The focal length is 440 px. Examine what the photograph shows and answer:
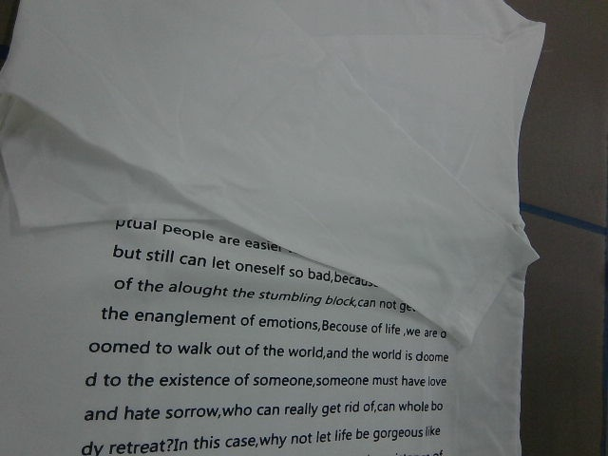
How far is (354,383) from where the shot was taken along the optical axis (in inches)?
15.15

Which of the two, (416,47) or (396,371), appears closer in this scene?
(396,371)

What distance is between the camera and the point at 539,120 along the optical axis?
0.525 m

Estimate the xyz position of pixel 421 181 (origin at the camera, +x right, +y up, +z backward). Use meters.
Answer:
(0.115, 0.048, -0.435)

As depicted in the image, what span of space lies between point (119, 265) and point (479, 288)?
0.342 m

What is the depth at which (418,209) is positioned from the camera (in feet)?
1.408

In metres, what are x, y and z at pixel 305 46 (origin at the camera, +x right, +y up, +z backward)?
(0.001, 0.165, -0.395)

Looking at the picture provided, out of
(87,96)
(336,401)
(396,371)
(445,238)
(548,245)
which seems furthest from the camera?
(548,245)

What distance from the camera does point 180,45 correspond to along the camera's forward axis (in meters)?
0.347

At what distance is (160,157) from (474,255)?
1.041 ft

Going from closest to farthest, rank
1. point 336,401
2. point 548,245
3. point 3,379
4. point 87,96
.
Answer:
point 3,379 < point 87,96 < point 336,401 < point 548,245

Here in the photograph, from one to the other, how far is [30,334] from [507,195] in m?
0.458

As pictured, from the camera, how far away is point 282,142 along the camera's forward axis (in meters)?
0.376

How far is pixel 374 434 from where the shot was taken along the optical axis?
0.388m

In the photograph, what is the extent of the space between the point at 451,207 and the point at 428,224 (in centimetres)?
3.5

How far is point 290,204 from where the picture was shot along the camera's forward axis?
1.221 feet

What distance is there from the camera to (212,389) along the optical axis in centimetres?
33.2

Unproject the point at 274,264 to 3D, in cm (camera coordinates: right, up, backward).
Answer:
(-2.5, -2.8, -36.0)

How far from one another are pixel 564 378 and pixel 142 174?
1.636 feet

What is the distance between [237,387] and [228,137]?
19.7 cm

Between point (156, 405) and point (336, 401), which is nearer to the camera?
point (156, 405)

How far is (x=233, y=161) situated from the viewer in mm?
355

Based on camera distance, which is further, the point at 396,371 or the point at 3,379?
the point at 396,371
